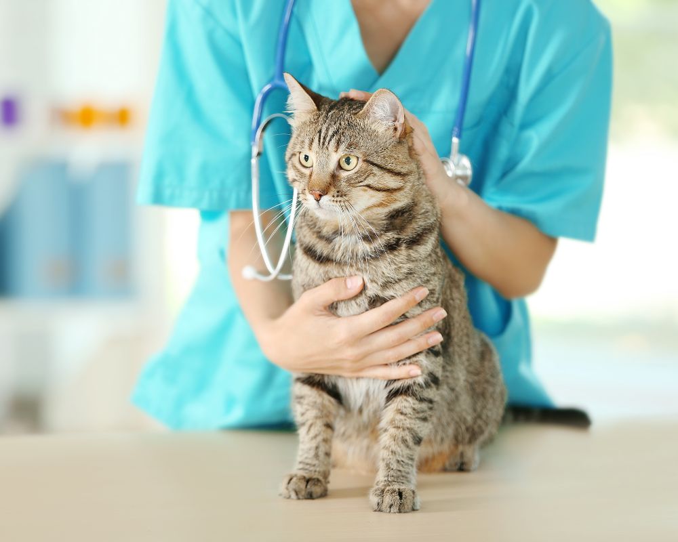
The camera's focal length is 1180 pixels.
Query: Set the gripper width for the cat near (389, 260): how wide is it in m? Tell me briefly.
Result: 0.19 m
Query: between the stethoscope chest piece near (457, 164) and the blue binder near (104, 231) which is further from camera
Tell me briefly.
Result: The blue binder is further.
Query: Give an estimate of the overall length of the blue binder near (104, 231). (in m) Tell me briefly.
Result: Estimated 0.27 m.
